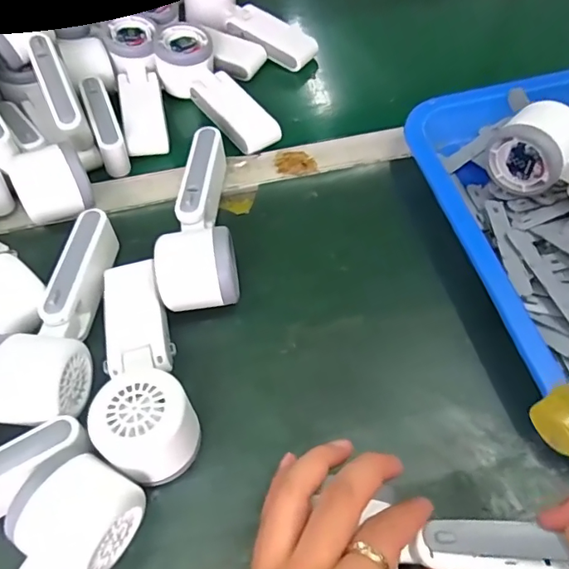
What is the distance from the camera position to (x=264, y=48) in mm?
562

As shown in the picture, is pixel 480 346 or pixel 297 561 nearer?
pixel 297 561

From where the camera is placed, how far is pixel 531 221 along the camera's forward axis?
0.396 meters

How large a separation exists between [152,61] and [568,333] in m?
0.468

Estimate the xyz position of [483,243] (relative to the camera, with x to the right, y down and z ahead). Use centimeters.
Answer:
(14.4, -3.0, 36.5)

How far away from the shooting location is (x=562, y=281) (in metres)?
0.367

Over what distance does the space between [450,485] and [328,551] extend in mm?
124

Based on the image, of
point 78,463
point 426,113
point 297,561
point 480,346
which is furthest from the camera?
point 426,113

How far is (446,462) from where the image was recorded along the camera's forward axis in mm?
325

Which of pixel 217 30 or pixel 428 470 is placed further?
pixel 217 30

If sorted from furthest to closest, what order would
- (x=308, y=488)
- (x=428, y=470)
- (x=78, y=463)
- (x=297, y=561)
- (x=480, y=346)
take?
(x=480, y=346), (x=428, y=470), (x=78, y=463), (x=308, y=488), (x=297, y=561)

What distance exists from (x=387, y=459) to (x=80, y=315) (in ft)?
0.786

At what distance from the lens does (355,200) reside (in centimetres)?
44.7

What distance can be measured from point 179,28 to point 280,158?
18.5 centimetres

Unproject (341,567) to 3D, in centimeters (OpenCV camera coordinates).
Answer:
(2.5, 12.2, 21.9)

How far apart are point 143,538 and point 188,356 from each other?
117 mm

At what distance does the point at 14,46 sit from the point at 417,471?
49.8 cm

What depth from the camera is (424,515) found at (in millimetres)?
260

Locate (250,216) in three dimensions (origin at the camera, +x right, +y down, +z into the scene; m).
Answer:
(-0.030, -0.059, 0.440)

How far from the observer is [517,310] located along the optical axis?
336 millimetres

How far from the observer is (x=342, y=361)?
1.205 ft

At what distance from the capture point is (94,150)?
47.6cm

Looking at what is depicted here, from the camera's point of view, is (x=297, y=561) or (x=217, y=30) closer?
(x=297, y=561)
